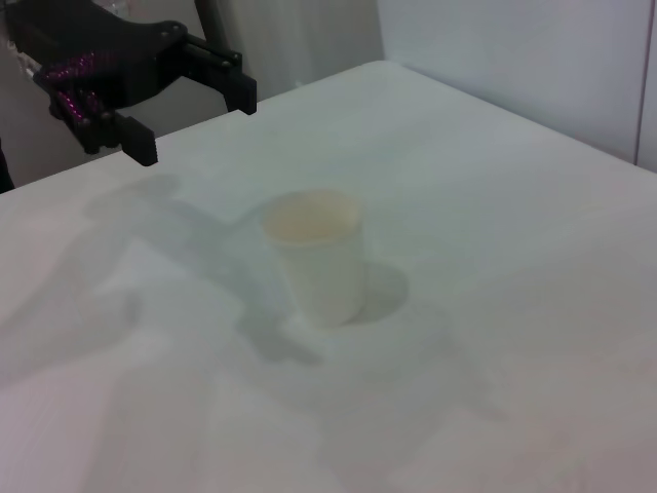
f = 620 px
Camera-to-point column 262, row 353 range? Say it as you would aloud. Forty-four centimetres
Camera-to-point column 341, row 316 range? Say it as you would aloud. Forty-five centimetres
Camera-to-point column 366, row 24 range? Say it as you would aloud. One hundred thirty-one centimetres
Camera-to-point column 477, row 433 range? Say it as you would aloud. Thirty-six centimetres
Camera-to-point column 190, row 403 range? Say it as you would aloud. Forty-one centimetres
